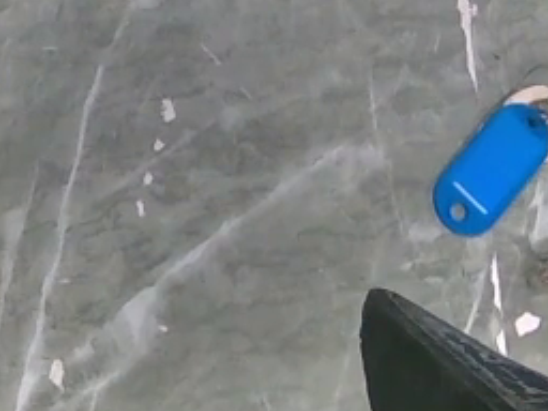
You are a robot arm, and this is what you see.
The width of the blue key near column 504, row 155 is 0.02 meters.
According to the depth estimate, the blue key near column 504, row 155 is 0.26 meters from the camera.
